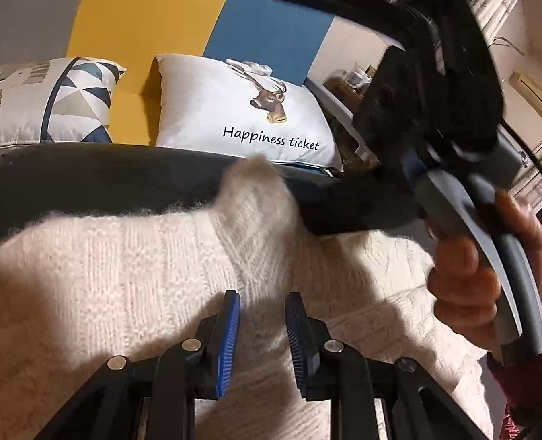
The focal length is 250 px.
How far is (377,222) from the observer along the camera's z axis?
0.15 meters

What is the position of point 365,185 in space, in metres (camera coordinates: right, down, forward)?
(0.057, -0.021, 0.142)

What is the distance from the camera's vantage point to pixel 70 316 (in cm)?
7.0

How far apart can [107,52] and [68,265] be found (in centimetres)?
63.0

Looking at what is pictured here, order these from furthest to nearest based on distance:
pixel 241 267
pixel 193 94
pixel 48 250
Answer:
pixel 193 94
pixel 241 267
pixel 48 250

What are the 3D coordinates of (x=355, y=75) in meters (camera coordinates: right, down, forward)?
(0.423, -0.718, 1.030)

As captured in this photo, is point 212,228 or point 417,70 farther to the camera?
point 212,228

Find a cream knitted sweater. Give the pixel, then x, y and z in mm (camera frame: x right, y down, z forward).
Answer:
(139, 273), at (-59, 24, 98)

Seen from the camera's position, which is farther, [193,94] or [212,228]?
[193,94]

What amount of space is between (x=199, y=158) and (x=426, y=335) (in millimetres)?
243

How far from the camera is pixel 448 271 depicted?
10.0cm

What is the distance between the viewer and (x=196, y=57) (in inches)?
19.37

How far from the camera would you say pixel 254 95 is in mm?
522

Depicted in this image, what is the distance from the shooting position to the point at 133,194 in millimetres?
136

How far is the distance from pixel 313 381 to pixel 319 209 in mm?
115

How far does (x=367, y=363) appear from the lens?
0.210 ft

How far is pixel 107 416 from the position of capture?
0.121ft

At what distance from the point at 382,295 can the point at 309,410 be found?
0.11 metres
